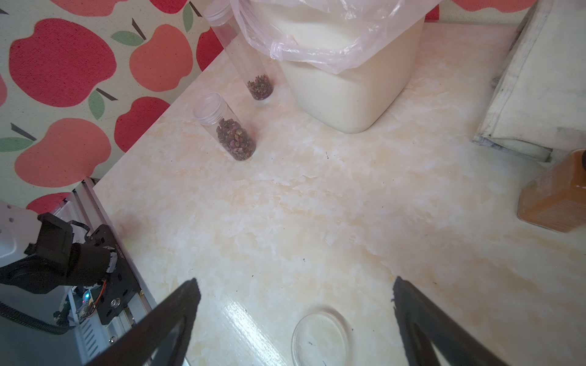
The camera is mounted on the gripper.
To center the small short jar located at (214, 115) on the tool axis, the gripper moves 12.9 centimetres left and 2.5 centimetres up.
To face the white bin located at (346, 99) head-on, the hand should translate 7.1 centimetres right and 4.9 centimetres up.
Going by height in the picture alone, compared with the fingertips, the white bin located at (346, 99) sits higher.
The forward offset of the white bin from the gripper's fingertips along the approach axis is 24.2 centimetres.
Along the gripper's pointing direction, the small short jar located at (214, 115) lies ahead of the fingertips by 26.7 centimetres.
